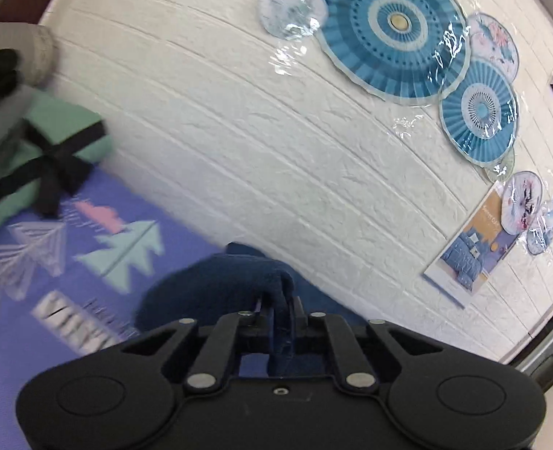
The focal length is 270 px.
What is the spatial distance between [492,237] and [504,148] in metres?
0.20

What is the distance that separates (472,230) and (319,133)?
38.6cm

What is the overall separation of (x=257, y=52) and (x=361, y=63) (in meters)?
0.17

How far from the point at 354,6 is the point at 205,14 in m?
0.26

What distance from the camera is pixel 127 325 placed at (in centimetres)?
24.0

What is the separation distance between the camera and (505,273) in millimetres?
511

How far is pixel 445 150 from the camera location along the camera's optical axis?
422mm

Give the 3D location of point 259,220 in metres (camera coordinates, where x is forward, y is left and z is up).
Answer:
(0.497, 0.030, 0.008)

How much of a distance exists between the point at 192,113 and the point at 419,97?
0.40 m

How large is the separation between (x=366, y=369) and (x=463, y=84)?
0.54 m

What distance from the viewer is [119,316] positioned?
9.53 inches

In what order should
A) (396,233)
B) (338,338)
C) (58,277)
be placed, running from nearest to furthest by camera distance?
(338,338) → (58,277) → (396,233)

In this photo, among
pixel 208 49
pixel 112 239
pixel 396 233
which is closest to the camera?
pixel 112 239

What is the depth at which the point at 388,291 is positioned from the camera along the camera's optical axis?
1.795 feet

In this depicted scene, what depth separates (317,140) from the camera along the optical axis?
1.434ft

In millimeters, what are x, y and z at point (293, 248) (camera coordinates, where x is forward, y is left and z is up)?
(516, -33, -44)

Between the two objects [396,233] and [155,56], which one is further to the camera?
[396,233]

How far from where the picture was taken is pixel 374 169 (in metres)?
0.45

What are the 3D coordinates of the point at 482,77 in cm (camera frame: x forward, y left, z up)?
(35.3, -39.6, 29.0)

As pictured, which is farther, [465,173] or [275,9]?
[465,173]

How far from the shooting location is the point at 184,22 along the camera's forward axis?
0.36 m

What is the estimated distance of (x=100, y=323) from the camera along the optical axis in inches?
8.62
